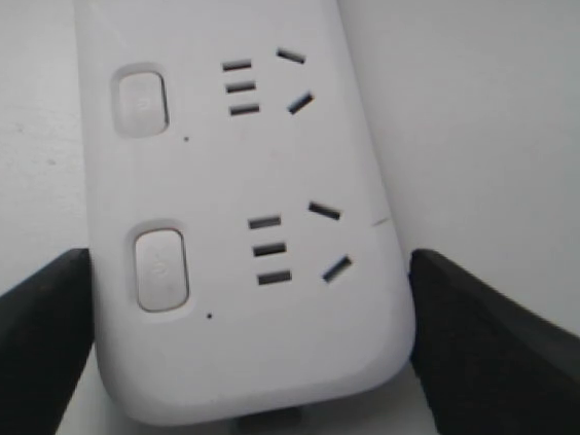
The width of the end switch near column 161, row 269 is 1.1 cm.
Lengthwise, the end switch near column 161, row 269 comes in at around 1.7 cm.
